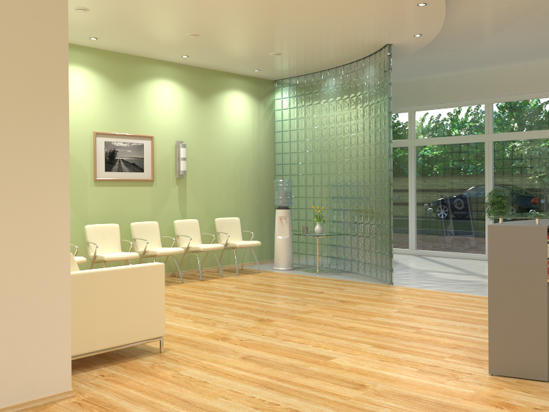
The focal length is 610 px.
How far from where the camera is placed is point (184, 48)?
28.6ft

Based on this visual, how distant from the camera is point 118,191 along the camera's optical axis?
354 inches

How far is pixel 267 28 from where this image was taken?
25.0 feet

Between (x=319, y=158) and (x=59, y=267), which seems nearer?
(x=59, y=267)

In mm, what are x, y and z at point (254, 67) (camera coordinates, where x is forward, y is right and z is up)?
(10037, -334, 2277)

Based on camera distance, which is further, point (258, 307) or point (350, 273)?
point (350, 273)

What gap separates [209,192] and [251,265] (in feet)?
5.23

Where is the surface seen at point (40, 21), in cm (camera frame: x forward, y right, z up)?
(388, -147, 116)

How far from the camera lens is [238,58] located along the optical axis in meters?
9.34

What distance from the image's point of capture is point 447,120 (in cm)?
1175

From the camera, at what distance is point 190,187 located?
32.5ft

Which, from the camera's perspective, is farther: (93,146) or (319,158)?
(319,158)

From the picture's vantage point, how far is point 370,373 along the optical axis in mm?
4457

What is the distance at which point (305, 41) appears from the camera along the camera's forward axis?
27.1 feet

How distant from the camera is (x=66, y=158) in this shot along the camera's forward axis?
13.2ft

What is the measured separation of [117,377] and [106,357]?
0.57 meters

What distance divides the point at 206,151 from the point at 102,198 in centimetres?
204

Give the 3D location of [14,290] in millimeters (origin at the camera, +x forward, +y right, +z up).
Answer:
(3799, -1575, -513)

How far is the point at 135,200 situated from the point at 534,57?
6.83 metres

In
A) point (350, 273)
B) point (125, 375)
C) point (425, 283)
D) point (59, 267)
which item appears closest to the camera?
point (59, 267)

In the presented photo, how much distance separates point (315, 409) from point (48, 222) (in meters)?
2.04

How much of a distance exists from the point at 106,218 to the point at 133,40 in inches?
99.2

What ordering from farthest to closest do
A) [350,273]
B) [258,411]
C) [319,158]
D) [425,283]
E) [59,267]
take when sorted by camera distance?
[319,158], [350,273], [425,283], [59,267], [258,411]
